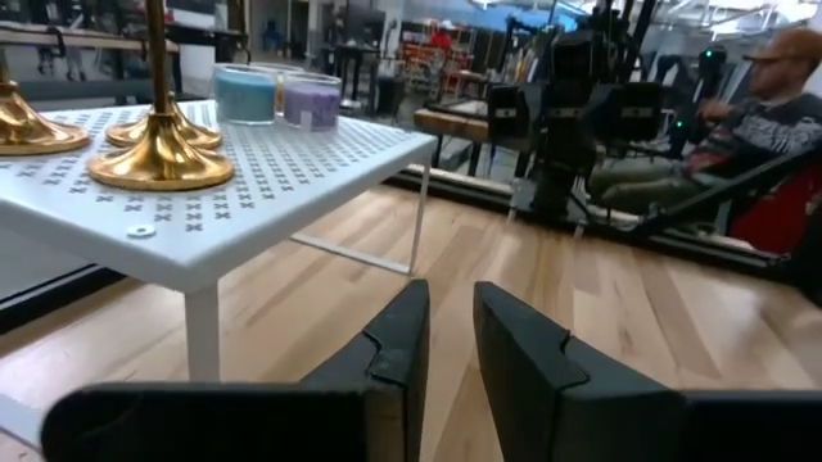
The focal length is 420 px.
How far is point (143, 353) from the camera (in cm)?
31.4
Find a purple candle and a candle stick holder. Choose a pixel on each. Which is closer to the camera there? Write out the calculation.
Purple candle: pixel (310, 91), depth ~ 36.5 cm
Candle stick holder: pixel (161, 166), depth ~ 20.7 cm
Depths: 20.7 < 36.5
Answer: candle stick holder
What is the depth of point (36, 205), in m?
0.166
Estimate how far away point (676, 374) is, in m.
0.407
